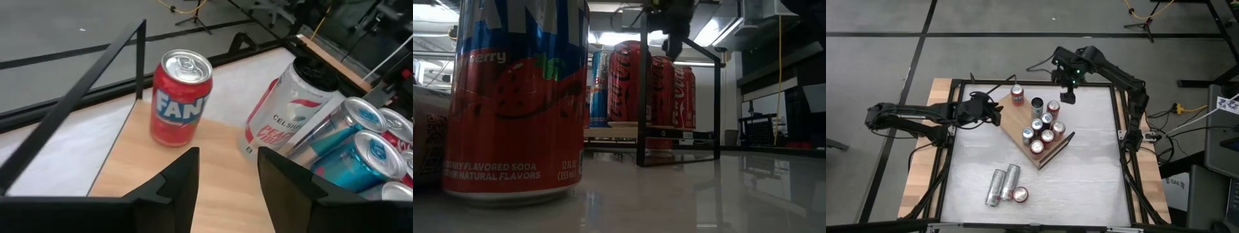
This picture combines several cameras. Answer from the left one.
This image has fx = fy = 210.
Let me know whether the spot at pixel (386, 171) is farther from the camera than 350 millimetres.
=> no
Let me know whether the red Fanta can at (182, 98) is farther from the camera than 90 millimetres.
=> yes
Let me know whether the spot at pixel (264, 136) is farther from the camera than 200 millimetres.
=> yes
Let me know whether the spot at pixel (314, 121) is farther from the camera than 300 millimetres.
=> yes
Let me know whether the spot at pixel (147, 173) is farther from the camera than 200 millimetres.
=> yes
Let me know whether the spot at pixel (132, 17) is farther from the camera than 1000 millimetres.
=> yes
